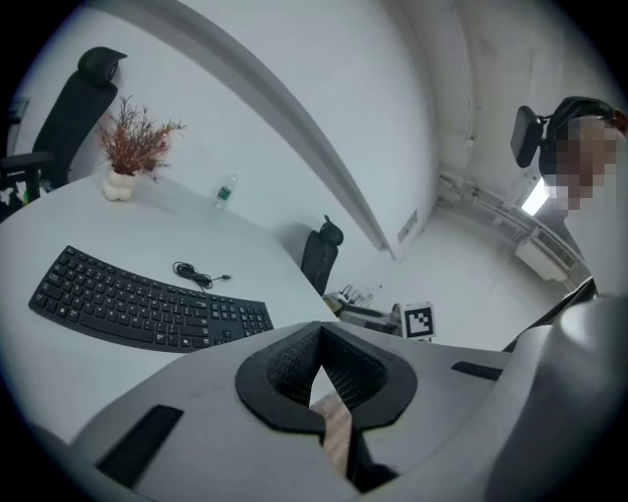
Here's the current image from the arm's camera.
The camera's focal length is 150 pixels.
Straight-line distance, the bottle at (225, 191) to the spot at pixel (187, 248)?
Best guess: 0.526 m.
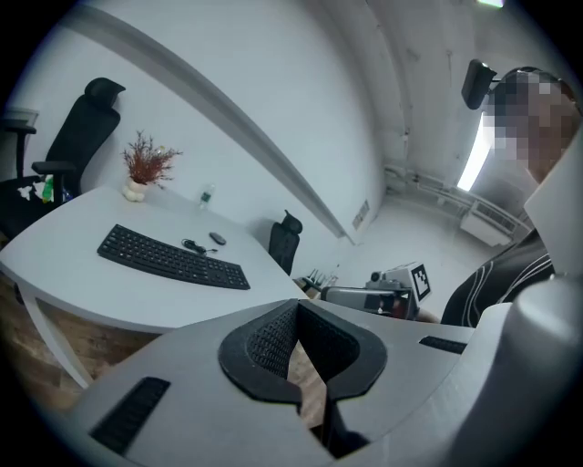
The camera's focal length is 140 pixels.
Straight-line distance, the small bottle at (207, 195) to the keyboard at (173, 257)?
Best guess: 0.753 m.
